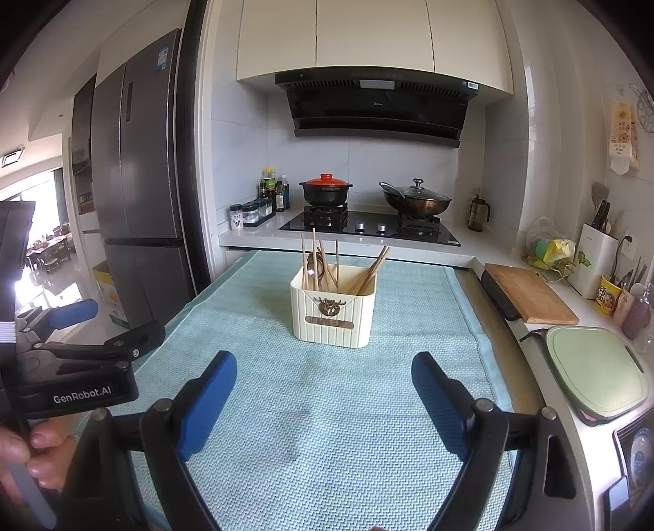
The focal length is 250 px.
Who's closer to the camera, the wooden cutting board seen at (527,296) or the wok seen at (416,202)?
[1] the wooden cutting board
[2] the wok
1
What's the range from the camera to the fridge seen at (139,196)?
[1] 2164 millimeters
[2] 938 millimeters
[3] 1424 millimeters
2
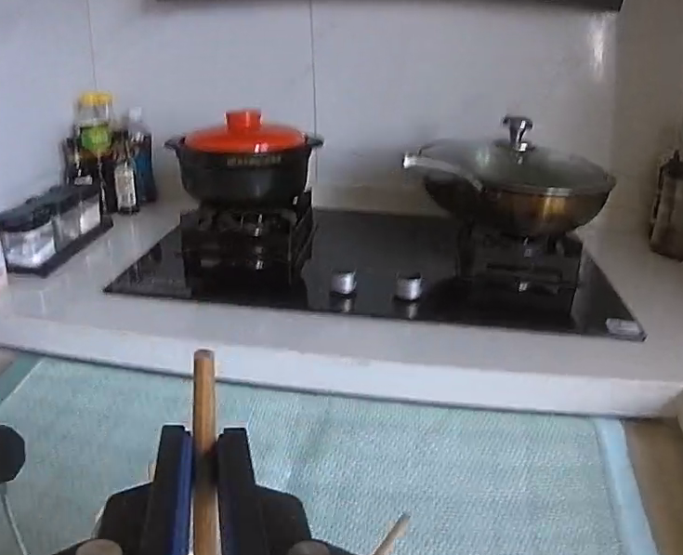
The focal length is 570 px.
Who's closer to the camera, the spot at pixel (28,168) or the spot at pixel (244,96)?
[1] the spot at pixel (244,96)
[2] the spot at pixel (28,168)
2
What's the range from the camera to the spot at pixel (311,31)?
[1] 1825 millimeters
[2] 1051 millimeters
2
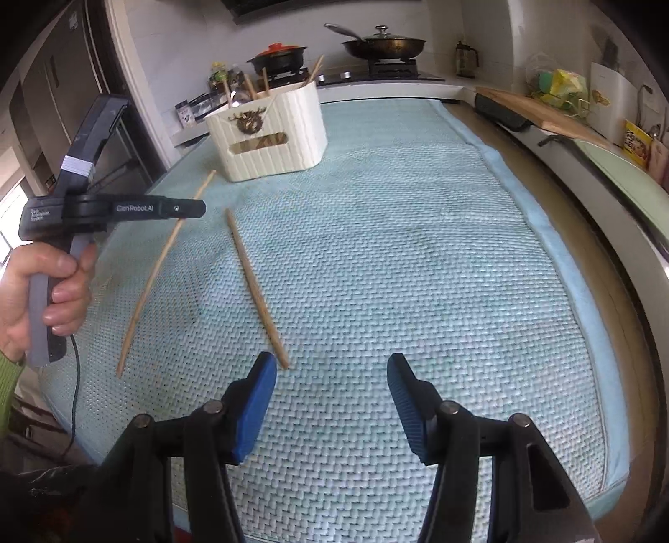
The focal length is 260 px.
Who's closer to the camera, the spot at pixel (512,295) or the teal mat seen at (418,251)?
[1] the spot at pixel (512,295)
[2] the teal mat seen at (418,251)
1
What's the range from the camera to the holder seen at (268,134)?
[1] 180 millimeters
[2] 306 millimeters
2
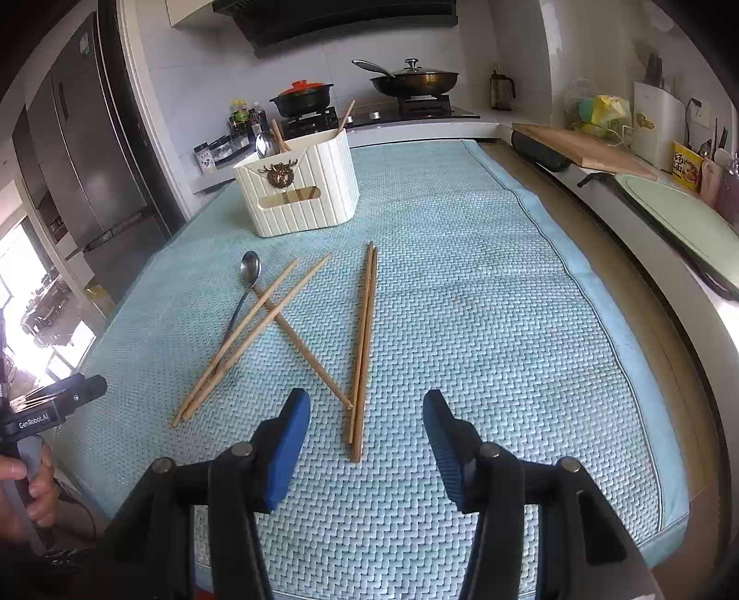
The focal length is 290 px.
Who's closer to the camera, the lidded pan seen at (413,81) or the cream ribbed holder seen at (300,194)?
[1] the cream ribbed holder
[2] the lidded pan
1
What's the range from the camera to the red-lidded pot seen at (302,97)?
[1] 384 millimeters
[2] 766 millimeters
2
